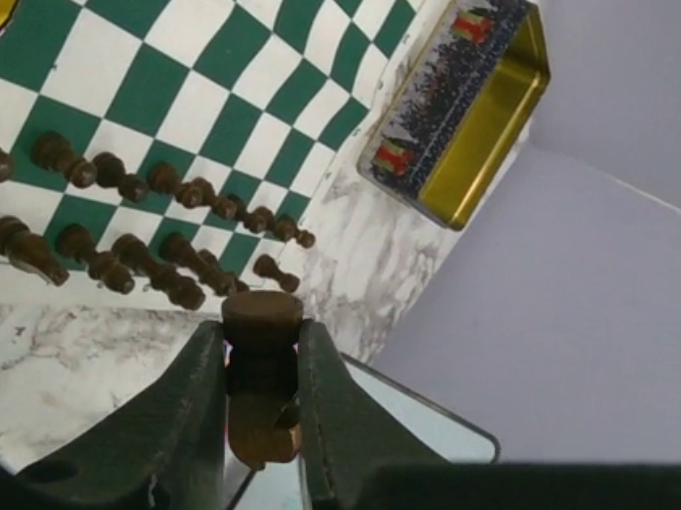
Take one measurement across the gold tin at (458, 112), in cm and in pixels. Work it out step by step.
Physical size ≈ 16.6 cm
Endpoints: (407, 201), (524, 0)
Size in the image = √((524 - 407)² + (201 - 0)²) = 233 px
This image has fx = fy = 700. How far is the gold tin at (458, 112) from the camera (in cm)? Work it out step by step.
Distance = focal length · physical size / size in the image = 700 · 16.6 / 233 = 49.9 cm
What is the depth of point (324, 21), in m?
0.398
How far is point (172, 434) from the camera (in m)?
0.082
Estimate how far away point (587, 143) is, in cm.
87.5
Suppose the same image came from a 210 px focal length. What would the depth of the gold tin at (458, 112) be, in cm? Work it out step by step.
Distance = focal length · physical size / size in the image = 210 · 16.6 / 233 = 15.0 cm
